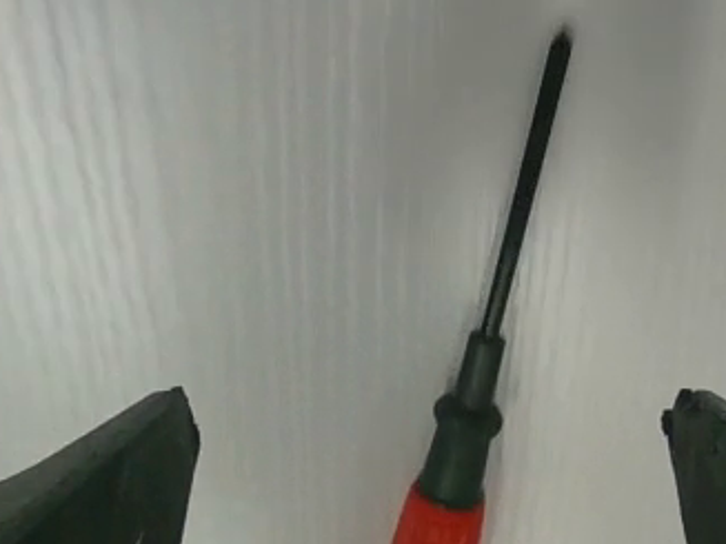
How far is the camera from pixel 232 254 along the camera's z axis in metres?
0.228

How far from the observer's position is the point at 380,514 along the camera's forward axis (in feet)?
0.838

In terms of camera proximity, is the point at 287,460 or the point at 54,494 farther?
the point at 287,460

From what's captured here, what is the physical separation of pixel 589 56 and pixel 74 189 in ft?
0.390

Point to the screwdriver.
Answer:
[456, 478]

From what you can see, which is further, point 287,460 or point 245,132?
point 287,460

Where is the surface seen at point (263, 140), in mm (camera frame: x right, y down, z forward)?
(-22, -29, 218)

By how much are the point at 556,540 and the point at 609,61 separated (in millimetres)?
130

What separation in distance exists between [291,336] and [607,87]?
9.4cm

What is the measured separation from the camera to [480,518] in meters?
0.244

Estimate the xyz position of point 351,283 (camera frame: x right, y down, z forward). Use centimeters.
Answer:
(-0.2, 0.3, 23.0)

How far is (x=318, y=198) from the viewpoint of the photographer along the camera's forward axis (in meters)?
0.222

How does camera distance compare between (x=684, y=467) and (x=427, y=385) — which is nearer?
(x=684, y=467)

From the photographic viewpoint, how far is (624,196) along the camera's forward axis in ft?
0.715

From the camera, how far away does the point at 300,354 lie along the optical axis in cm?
23.8

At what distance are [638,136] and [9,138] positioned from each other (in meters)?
0.140

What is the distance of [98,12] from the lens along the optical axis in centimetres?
20.9

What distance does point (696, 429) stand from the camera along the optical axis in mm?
133
